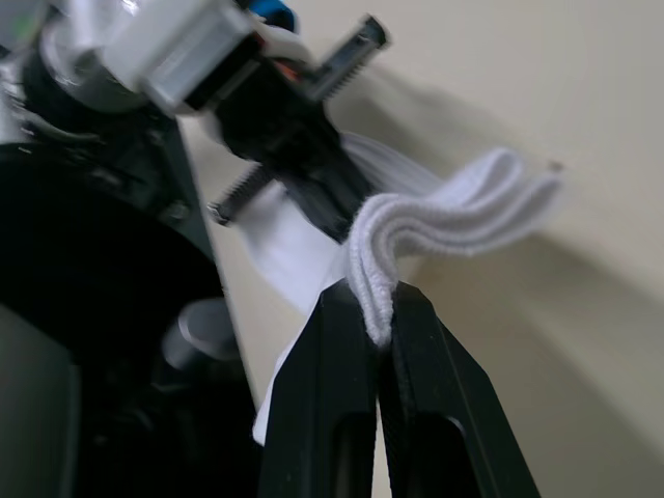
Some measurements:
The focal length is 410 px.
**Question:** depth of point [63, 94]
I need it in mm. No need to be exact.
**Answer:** About 261 mm.

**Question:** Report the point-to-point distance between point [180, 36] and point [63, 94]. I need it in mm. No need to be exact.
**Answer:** Close to 192 mm.

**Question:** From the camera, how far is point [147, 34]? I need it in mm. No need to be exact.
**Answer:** Looks like 120 mm.

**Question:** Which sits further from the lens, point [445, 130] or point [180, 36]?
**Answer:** point [445, 130]

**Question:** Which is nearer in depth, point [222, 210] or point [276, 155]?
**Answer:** It looks like point [276, 155] is nearer.

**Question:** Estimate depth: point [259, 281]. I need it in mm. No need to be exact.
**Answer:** 221 mm from the camera.

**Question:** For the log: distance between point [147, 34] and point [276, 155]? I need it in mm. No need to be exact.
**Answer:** That's roughly 66 mm.

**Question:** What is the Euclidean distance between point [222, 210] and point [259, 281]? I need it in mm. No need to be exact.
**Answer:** approx 43 mm

